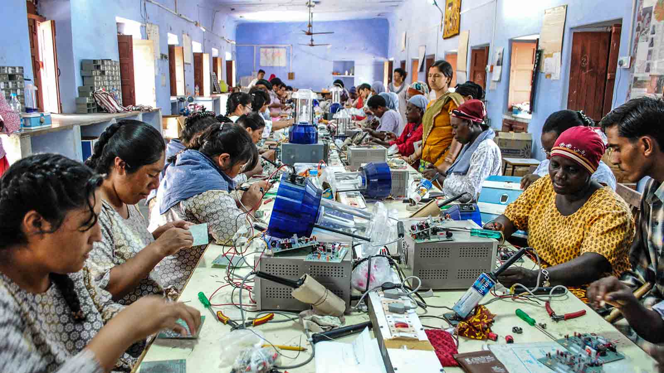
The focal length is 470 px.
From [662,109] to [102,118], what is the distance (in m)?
5.86

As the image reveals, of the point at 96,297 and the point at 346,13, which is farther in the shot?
the point at 346,13

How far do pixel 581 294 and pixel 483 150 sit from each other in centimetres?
161

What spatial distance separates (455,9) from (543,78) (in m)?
3.84

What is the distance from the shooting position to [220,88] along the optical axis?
46.5ft

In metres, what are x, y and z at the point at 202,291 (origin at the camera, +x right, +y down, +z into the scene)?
(-0.48, 0.39, 1.73)

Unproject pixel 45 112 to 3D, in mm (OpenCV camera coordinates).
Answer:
(-3661, -950, 6023)

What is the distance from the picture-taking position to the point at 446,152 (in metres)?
4.29

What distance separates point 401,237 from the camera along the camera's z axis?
6.17 feet

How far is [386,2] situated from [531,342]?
1286 centimetres

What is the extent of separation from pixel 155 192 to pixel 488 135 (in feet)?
7.54

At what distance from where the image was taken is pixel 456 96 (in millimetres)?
4156

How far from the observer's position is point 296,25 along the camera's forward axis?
17234mm

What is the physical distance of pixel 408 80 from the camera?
1298cm

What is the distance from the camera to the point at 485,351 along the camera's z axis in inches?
53.1

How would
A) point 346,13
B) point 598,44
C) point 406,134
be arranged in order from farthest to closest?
point 346,13, point 406,134, point 598,44

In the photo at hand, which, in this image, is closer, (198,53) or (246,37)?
(198,53)

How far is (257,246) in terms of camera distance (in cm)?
210

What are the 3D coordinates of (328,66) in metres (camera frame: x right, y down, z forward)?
(-0.12, -4.47, 17.50)

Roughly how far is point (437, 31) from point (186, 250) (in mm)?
9048

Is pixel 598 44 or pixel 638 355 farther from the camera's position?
pixel 598 44

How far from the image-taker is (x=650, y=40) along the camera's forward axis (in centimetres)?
352

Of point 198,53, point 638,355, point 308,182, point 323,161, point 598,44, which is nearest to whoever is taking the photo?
point 638,355
